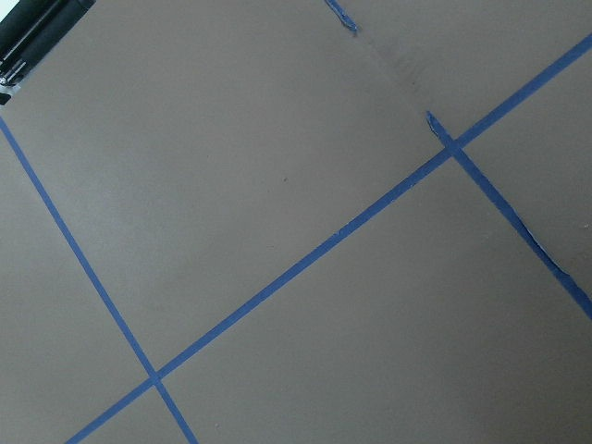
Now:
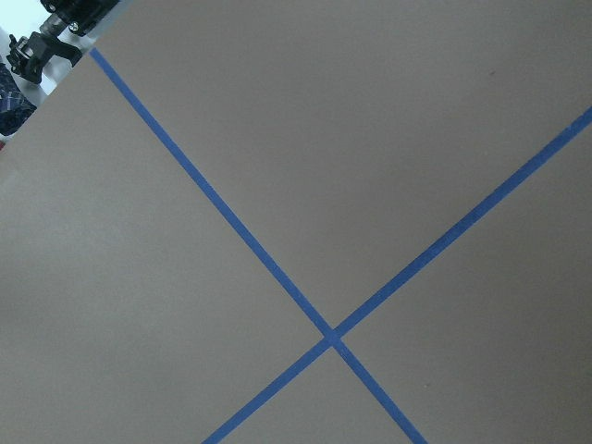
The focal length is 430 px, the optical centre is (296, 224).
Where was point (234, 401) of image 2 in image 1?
[84, 417]
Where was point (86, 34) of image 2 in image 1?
[16, 84]
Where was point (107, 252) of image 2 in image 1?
[2, 284]
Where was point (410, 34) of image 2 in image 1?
[229, 137]
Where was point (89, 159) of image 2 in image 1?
out of view
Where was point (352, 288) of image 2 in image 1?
[172, 340]
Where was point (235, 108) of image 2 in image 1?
[98, 181]
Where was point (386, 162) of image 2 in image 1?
[203, 242]
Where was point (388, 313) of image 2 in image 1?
[195, 364]
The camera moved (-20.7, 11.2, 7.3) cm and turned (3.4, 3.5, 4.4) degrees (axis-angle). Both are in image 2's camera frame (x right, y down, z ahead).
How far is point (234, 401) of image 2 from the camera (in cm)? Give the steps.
Same point in image 1: (84, 417)
Lens distortion: small
With the camera's turn undone = (84, 417) rotated by (-3.4, -3.5, -4.4) degrees = (61, 473)
Parallax in x = 61 − 234 = -173 px
Pixels from centre = 61 − 296 = -235 px
Depth = (focal length × move right − pixels from centre × move ahead) / parallax = (430 × (-20.7) − (-235) × 7.3) / (-173) = (-8901 − (-1715.5)) / (-173) = -7185.5 / (-173) = 41.5 cm
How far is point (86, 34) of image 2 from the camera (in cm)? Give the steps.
Same point in image 1: (16, 84)
Lens distortion: small
With the camera's turn undone = (16, 84) rotated by (-3.4, -3.5, -4.4) degrees = (-27, 130)
Parallax in x = -27 − 86 = -113 px
Pixels from centre = -27 − 296 = -323 px
Depth = (focal length × move right − pixels from centre × move ahead) / parallax = (430 × (-20.7) − (-323) × 7.3) / (-113) = (-8901 − (-2357.9)) / (-113) = -6543.1 / (-113) = 57.9 cm
